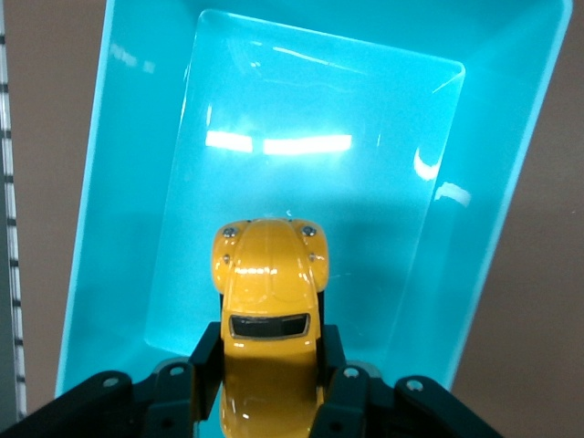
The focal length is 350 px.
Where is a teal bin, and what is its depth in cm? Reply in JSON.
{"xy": [376, 120], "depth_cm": 29.2}
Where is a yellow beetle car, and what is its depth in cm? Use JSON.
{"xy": [270, 262], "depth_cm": 13.7}
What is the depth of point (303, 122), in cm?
29.6
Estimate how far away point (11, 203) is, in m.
0.322
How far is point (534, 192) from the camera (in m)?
0.291
